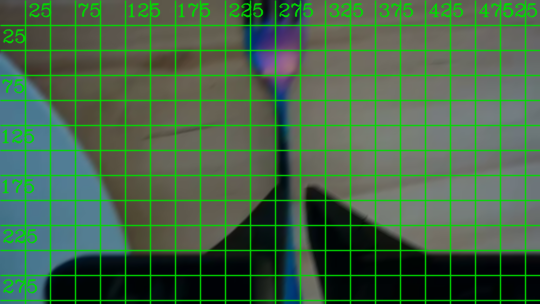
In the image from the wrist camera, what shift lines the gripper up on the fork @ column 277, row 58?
Slide 8 mm to the left and 54 mm up.
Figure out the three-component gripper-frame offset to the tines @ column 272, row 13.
10 mm to the left, 70 mm up and 11 mm forward, relative to the hand.
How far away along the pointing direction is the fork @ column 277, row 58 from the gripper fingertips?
Around 9 mm to go.
